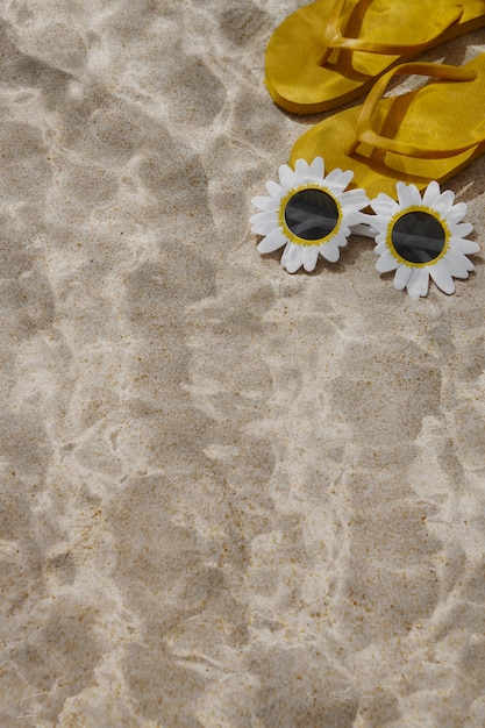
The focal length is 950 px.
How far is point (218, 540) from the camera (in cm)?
60.8
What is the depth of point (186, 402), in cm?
63.6
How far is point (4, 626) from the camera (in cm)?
59.4
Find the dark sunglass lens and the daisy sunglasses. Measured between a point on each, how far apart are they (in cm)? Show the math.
Dark sunglass lens: at (418, 237), depth ~ 65.9 cm
Daisy sunglasses: at (341, 215), depth ~ 66.5 cm
Gap in the image plane ~ 5.5 cm
Depth gap = 66.5 - 65.9 = 0.6 cm
Total distance = sqrt(gap in the image plane**2 + depth gap**2) = sqrt(5.5**2 + 0.6**2) = 5.5 cm
